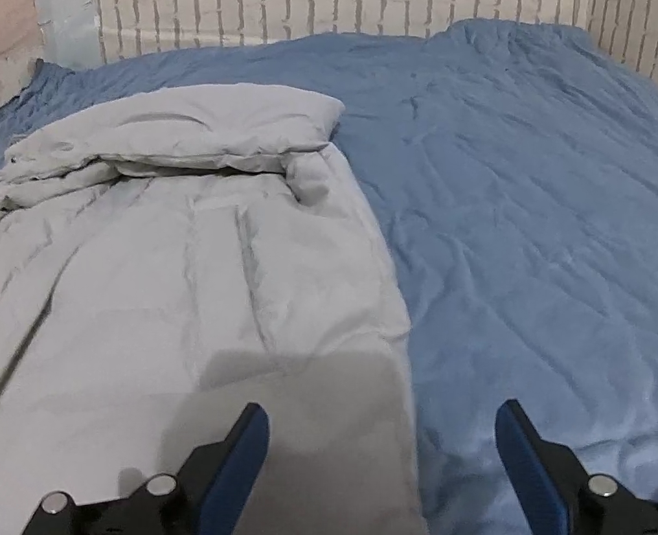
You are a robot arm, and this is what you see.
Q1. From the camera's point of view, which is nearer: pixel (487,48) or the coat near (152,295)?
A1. It looks like the coat near (152,295) is nearer.

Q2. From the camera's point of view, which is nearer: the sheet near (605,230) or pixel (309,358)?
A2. It looks like pixel (309,358) is nearer.

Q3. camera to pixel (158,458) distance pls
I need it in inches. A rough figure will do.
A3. Roughly 5 in from the viewpoint.

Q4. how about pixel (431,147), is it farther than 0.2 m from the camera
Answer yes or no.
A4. yes

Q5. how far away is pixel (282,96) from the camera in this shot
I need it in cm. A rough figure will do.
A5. Depth: 46 cm.

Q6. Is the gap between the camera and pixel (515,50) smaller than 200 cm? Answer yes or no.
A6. yes

